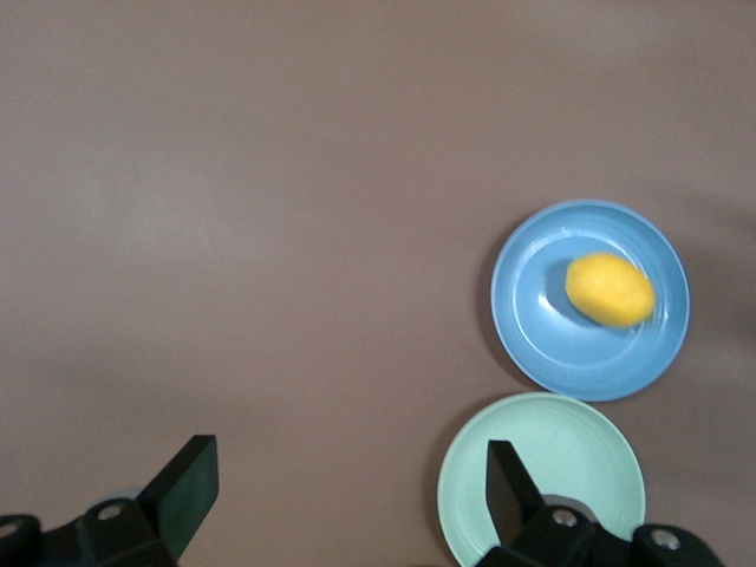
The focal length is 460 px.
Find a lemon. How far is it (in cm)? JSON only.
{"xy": [608, 288], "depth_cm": 41.6}
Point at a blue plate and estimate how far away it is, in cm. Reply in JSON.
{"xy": [521, 319], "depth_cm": 46.2}
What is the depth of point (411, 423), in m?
0.46
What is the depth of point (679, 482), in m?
0.46
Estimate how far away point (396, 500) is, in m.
0.46
